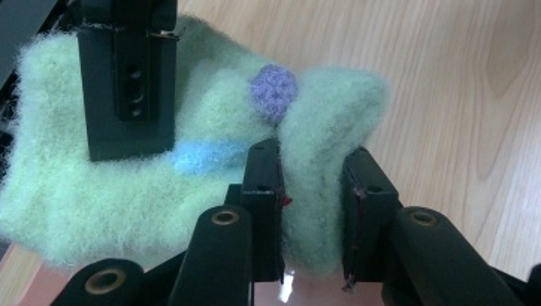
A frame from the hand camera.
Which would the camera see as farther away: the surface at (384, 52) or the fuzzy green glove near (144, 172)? The surface at (384, 52).
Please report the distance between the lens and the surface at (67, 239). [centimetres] 9.3 cm.
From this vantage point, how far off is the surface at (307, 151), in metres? 0.086 m.
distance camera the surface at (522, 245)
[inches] 6.9 in.
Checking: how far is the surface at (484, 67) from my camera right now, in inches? 8.7 in.
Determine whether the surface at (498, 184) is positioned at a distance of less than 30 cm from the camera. Yes.
